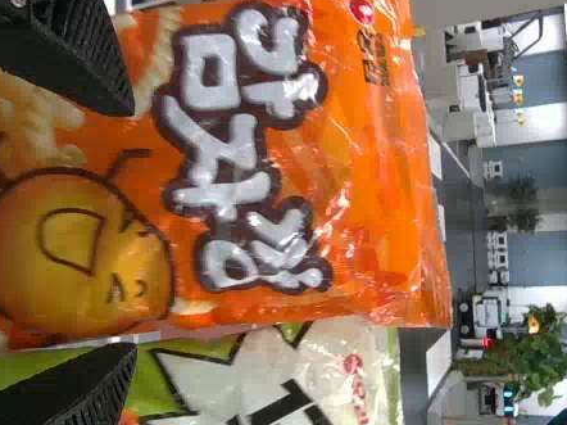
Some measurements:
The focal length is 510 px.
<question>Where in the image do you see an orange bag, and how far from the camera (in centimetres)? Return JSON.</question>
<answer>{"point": [285, 154], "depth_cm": 20.3}</answer>
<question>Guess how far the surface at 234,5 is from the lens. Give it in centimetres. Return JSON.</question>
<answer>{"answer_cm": 21.2}</answer>
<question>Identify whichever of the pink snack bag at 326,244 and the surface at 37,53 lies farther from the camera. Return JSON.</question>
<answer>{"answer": null}</answer>
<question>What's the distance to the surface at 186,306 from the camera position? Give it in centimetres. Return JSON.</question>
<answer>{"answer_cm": 21.2}</answer>
